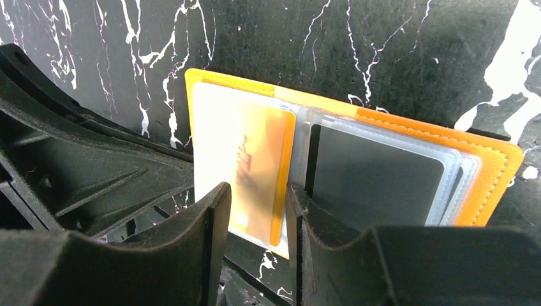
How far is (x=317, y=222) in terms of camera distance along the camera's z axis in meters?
0.089

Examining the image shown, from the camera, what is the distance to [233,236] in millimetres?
202

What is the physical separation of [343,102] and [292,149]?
33 mm

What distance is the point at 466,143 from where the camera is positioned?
9.9cm

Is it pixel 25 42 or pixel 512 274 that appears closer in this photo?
pixel 512 274

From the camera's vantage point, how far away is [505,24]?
8.7cm

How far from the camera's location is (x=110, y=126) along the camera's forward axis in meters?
0.159

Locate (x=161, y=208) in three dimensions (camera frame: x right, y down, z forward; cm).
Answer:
(-9.7, 4.7, 24.5)

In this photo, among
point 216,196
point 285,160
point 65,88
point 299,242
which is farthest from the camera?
point 65,88

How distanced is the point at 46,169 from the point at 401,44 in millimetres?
173

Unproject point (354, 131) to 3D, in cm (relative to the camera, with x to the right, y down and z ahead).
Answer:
(3.4, -1.0, 11.3)

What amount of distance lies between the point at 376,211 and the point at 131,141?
0.457ft

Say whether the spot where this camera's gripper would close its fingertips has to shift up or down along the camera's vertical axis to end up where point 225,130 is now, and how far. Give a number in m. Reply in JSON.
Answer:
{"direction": "up", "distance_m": 0.032}

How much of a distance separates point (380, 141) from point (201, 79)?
10.5 centimetres

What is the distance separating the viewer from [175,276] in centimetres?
6.4

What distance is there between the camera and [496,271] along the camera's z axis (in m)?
0.031

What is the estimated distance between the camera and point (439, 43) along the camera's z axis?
9.8 cm

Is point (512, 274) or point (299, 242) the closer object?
point (512, 274)

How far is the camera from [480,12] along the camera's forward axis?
89 mm

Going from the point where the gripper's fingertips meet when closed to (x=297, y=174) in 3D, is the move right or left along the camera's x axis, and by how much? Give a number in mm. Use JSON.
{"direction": "right", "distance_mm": 21}

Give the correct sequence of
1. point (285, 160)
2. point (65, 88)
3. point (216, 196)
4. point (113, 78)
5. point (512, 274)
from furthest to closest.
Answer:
1. point (65, 88)
2. point (113, 78)
3. point (285, 160)
4. point (216, 196)
5. point (512, 274)

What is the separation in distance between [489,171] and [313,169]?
0.218 ft

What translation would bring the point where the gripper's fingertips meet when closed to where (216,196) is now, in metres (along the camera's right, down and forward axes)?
(-0.016, 0.000, -0.029)

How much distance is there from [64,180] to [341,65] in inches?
5.89

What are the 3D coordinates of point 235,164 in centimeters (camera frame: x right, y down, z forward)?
(-2.0, 0.5, 15.7)

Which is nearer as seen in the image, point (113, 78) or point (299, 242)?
point (299, 242)

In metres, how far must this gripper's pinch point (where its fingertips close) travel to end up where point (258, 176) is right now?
0.007
